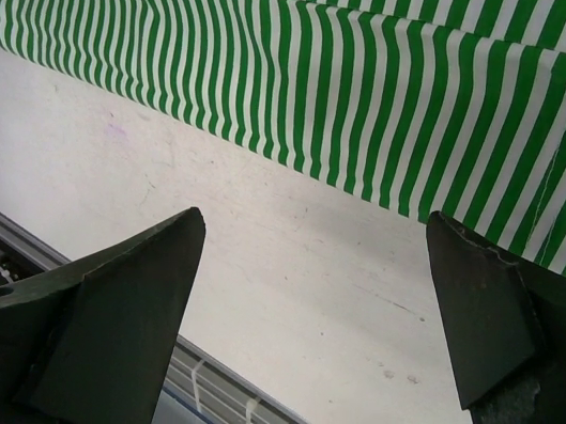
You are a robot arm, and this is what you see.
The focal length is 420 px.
Query: left or right of the gripper, the striped fabric located at x=385, y=60?
Result: right
